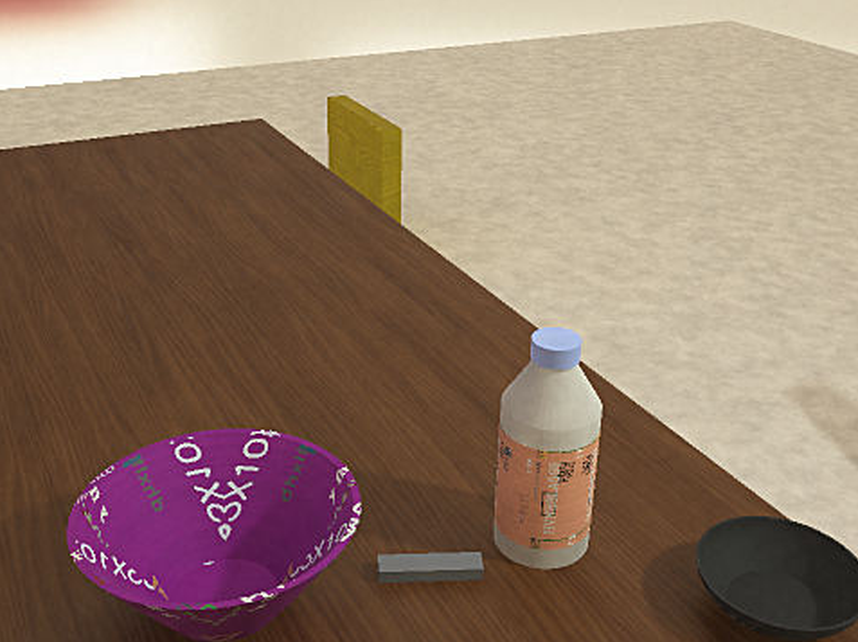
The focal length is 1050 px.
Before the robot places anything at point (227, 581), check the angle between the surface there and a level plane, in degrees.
About 0°.

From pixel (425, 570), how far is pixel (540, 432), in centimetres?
About 11.4 cm.

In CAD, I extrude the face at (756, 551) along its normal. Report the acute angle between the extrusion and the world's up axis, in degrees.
About 45°.

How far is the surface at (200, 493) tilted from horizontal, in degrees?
About 55°.

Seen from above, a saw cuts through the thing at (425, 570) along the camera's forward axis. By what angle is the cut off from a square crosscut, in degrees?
About 4°.

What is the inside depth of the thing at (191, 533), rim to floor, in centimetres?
About 6.4 cm.

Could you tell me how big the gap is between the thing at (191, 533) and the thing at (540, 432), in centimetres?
About 9.3 cm.

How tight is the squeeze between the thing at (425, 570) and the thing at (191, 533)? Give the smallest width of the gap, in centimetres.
About 4.2 cm.

